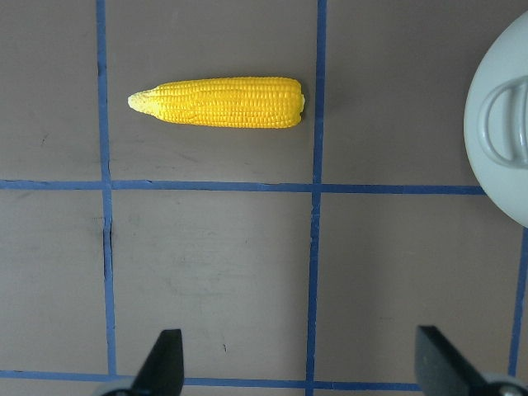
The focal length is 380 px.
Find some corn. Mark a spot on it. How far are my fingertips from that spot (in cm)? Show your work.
Where the fingertips would meet: at (295, 336), depth: about 16.0 cm
Corn: at (219, 103), depth: about 37.6 cm
Ahead = object depth - fingertip depth = 37.6 - 16.0 = 21.6 cm
Right of the fingertips: about -5.9 cm
Down from the fingertips: about -15.1 cm
Total distance = sqrt(ahead^2 + right^2 + down^2) = sqrt(21.6^2 + (-5.9)^2 + (-15.1)^2) = 27.0 cm
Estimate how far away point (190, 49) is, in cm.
41.5
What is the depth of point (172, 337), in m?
0.137
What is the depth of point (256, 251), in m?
0.440
